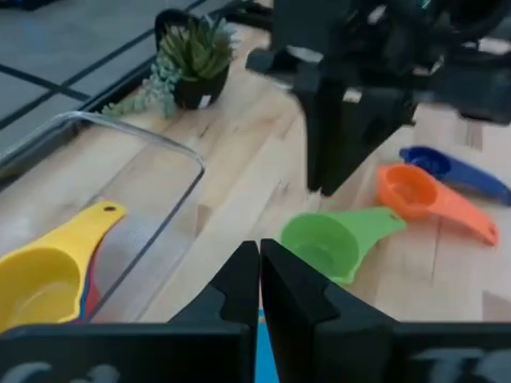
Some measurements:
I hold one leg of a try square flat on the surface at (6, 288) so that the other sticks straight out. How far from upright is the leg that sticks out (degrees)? about 66°
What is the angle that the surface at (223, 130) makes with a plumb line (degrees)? about 90°
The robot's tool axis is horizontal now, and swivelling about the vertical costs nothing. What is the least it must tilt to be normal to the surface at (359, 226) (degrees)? about 69°
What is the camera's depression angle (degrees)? about 46°
